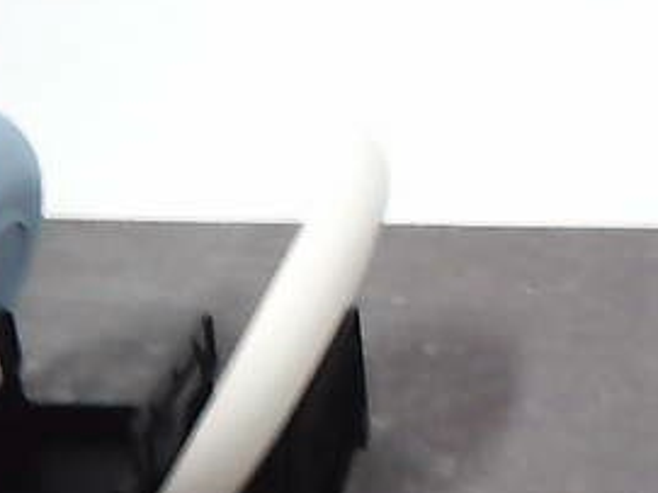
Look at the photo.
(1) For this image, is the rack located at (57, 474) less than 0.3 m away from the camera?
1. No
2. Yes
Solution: 1
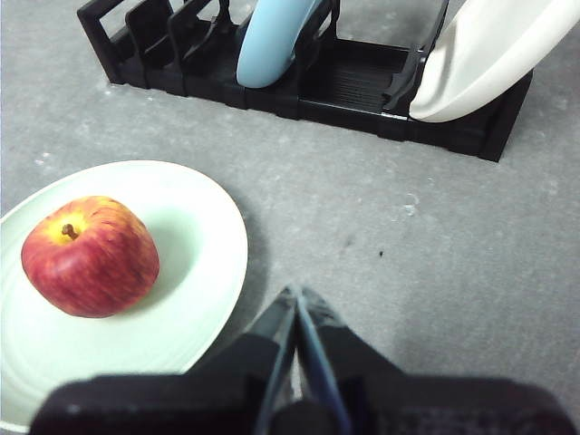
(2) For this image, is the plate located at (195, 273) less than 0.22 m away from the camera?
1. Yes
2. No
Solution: 2
